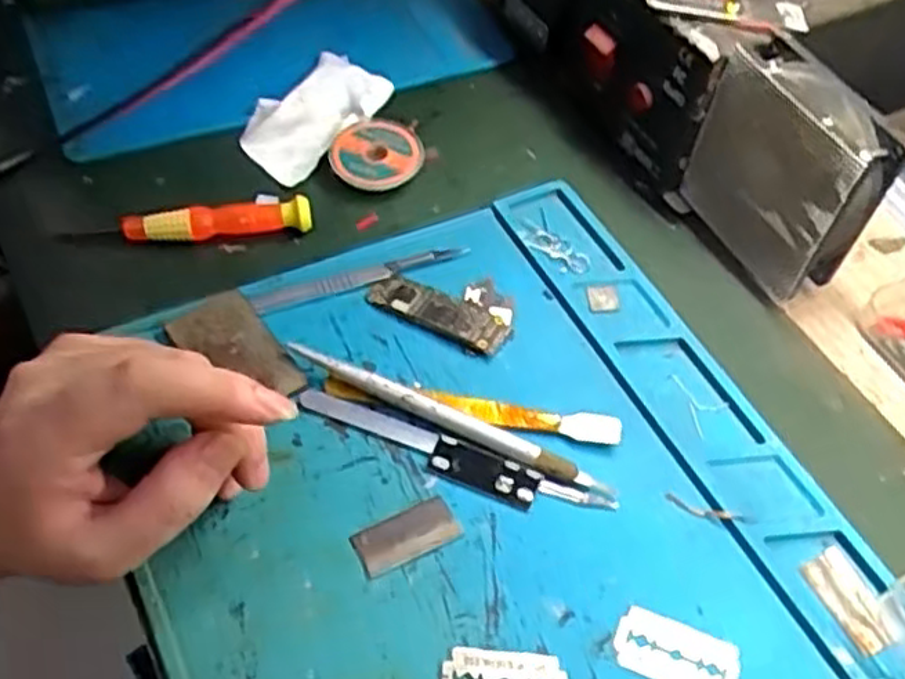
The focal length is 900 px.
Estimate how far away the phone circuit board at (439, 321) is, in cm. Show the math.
Edge pixels: (373, 284), (504, 344)
Real size across the line of sight ~ 6.3 cm
Size in the image = sqrt((504 - 373)**2 + (344 - 284)**2) = 144 px
Depth = focal length * real size / size in the image = 900 * 6.3 / 144 = 39.4 cm
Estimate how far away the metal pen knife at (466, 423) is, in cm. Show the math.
Edge pixels: (287, 346), (611, 491)
Real size across the line of sight ~ 14.2 cm
Size in the image = sqrt((611 - 287)**2 + (491 - 346)**2) = 355 px
Depth = focal length * real size / size in the image = 900 * 14.2 / 355 = 36.0 cm
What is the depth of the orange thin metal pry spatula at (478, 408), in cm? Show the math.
Edge pixels: (324, 389), (621, 433)
Real size across the line of sight ~ 12.2 cm
Size in the image = sqrt((621 - 324)**2 + (433 - 389)**2) = 300 px
Depth = focal length * real size / size in the image = 900 * 12.2 / 300 = 36.6 cm
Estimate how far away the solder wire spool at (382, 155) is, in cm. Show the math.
Edge pixels: (328, 155), (426, 155)
Real size across the line of sight ~ 4.9 cm
Size in the image = 426 - 328 = 98 px
Depth = focal length * real size / size in the image = 900 * 4.9 / 98 = 45.0 cm
